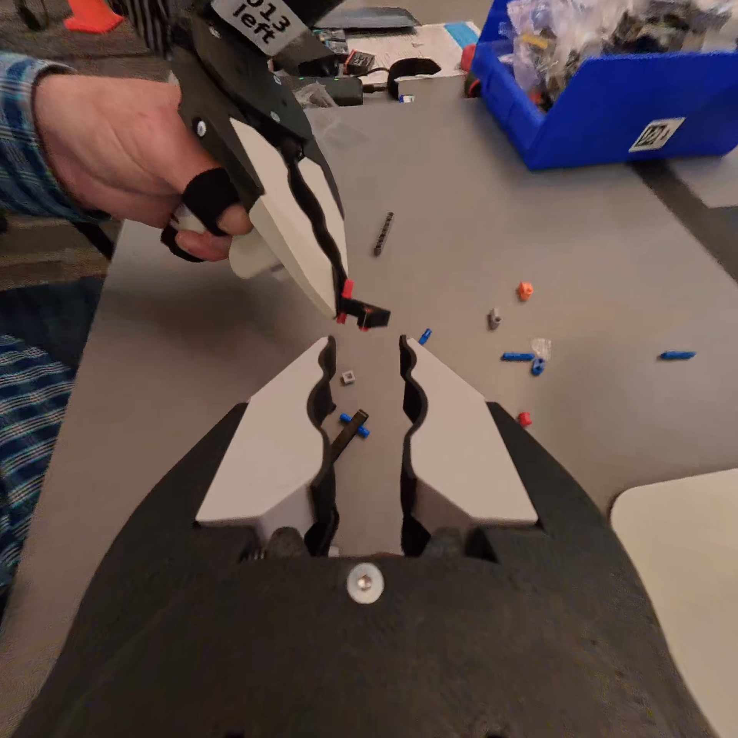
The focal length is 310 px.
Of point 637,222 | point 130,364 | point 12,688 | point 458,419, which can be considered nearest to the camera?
point 458,419

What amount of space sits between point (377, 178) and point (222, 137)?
0.853 feet

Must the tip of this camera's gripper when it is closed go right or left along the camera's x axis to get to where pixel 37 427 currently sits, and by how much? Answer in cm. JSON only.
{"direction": "left", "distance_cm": 24.9}

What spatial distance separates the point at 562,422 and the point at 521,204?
9.74 inches

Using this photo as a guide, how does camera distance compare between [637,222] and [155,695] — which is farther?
[637,222]

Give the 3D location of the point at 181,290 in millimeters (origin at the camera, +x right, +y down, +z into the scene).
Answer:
(-168, -70, 277)

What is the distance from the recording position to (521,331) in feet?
0.865

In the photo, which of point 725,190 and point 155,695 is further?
point 725,190

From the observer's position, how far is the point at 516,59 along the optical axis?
37.9 centimetres

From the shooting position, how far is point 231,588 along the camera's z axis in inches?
1.91

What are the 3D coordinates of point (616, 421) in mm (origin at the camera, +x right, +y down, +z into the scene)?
(182, 39, 228)

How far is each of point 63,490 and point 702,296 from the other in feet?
1.737

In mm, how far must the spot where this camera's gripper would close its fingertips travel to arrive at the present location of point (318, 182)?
110

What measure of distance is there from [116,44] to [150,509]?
3437mm

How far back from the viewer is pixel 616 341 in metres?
0.260

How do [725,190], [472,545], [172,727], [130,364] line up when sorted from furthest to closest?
[725,190] > [130,364] > [472,545] > [172,727]

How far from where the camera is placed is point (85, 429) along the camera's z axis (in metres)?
0.218

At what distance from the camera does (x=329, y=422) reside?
8.83 inches

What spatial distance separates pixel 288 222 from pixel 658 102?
1.371ft

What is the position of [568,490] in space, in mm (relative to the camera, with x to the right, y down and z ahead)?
(44, 27, 68)

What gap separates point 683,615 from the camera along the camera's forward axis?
173 millimetres

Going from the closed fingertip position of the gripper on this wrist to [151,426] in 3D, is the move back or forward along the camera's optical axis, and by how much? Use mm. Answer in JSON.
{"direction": "forward", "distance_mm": 68}

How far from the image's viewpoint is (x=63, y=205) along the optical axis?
0.648 feet

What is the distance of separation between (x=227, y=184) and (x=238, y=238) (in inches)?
1.08

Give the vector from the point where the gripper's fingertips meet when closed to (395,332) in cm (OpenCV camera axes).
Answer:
(2.2, -1.6, 10.9)

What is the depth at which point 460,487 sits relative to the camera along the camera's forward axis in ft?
0.226

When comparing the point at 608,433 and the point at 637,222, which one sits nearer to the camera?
the point at 608,433
